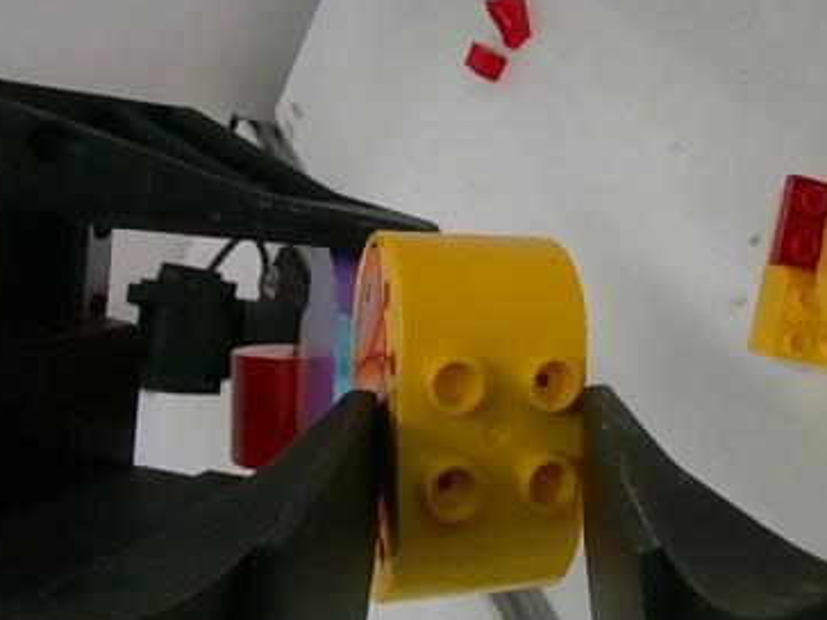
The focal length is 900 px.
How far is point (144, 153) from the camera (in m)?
0.17
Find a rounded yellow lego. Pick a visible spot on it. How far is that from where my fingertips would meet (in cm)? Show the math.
Where the fingertips would meet: at (484, 406), depth ~ 14.9 cm
Rounded yellow lego: at (469, 319), depth ~ 13.9 cm
Forward = object depth - fingertip depth = 13.9 - 14.9 = -1.0 cm
Right of the fingertips ~ -0.2 cm
Down from the fingertips ~ -1.5 cm
Straight-line distance = sqrt(forward**2 + right**2 + down**2) = sqrt((-1.0)**2 + (-0.2)**2 + (-1.5)**2) = 1.8 cm
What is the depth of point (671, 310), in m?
0.41
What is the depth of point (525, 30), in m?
0.53
